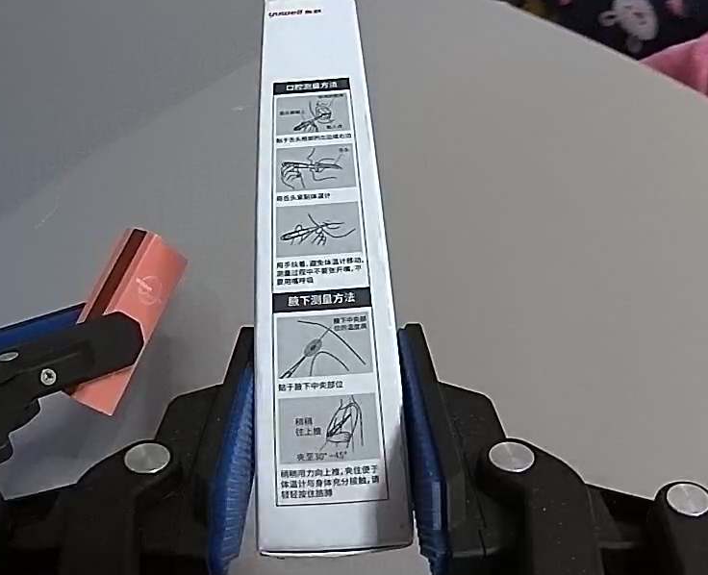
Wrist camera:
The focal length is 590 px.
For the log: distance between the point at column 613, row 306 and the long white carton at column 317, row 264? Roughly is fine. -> 0.18 m
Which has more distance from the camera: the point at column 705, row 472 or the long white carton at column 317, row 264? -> The point at column 705, row 472
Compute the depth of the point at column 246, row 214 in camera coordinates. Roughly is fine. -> 0.36 m
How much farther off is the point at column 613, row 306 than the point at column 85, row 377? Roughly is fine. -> 0.07 m
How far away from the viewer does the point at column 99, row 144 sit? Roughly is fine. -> 0.46 m
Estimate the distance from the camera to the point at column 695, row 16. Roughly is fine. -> 0.38 m
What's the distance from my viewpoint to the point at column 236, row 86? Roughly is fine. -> 0.47 m
